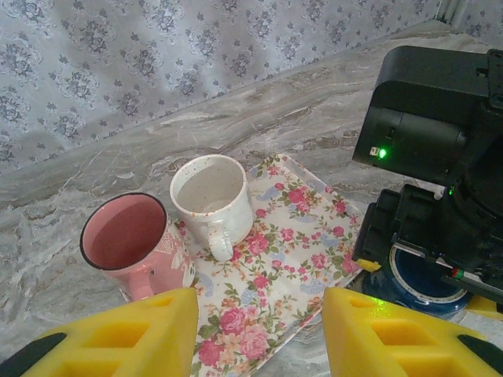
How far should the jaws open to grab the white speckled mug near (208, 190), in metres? 0.078 m
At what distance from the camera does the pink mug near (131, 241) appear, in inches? 14.0 in
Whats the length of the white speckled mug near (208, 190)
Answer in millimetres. 116 mm
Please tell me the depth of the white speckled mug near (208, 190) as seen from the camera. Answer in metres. 0.407 m
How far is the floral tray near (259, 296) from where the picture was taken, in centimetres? 36.1 cm
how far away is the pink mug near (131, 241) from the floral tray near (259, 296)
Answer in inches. 6.4 in
